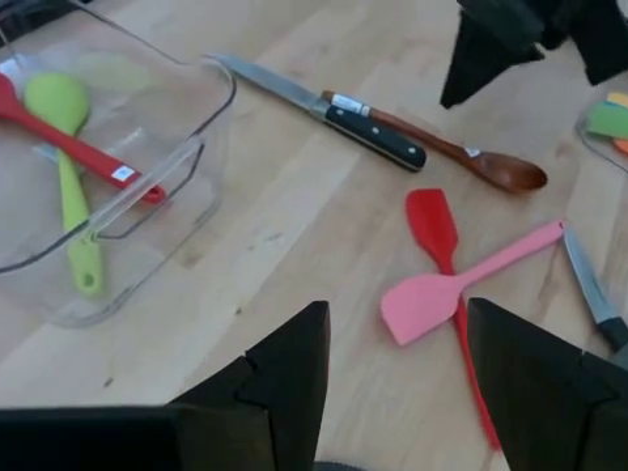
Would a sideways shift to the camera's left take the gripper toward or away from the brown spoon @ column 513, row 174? away from
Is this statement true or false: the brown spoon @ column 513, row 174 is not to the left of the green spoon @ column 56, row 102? true
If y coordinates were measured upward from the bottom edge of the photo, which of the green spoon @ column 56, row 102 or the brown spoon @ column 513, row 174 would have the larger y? the green spoon
